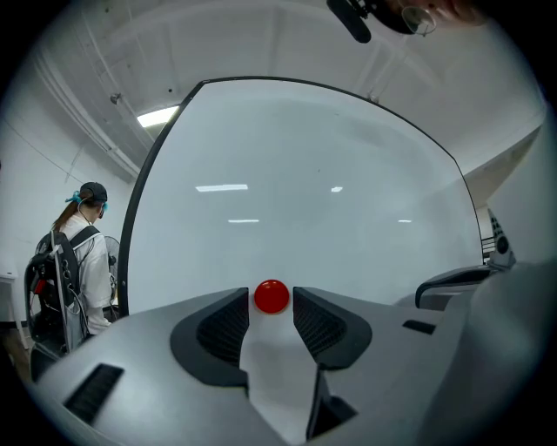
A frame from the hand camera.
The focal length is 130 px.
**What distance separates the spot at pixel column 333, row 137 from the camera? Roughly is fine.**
Approx. 19 cm

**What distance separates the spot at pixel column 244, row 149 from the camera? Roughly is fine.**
Approx. 16 cm

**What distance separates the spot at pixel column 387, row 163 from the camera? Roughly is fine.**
Approx. 18 cm

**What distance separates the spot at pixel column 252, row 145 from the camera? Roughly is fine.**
Approx. 17 cm

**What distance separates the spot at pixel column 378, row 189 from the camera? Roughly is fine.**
Approx. 17 cm

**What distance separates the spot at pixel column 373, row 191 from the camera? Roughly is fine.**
Approx. 17 cm

